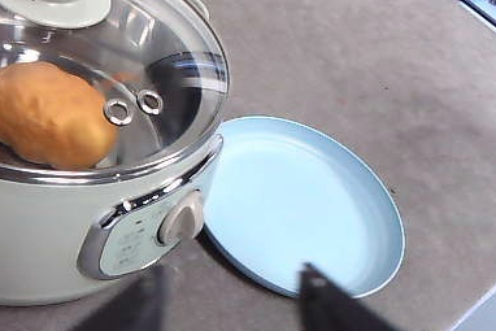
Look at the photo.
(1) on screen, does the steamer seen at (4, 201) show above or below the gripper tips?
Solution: above
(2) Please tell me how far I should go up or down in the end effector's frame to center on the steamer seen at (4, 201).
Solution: down by 4.7 centimetres
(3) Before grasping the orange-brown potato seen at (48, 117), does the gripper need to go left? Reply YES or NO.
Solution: YES
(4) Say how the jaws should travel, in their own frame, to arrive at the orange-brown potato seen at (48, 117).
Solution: left by 11.1 centimetres, down by 2.7 centimetres, forward by 23.0 centimetres
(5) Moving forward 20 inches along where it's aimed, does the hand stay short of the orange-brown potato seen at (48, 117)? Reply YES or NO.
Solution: NO
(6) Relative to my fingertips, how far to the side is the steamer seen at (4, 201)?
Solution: left by 11.2 centimetres
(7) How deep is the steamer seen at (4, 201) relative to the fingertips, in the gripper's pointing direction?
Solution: roughly 15.1 centimetres
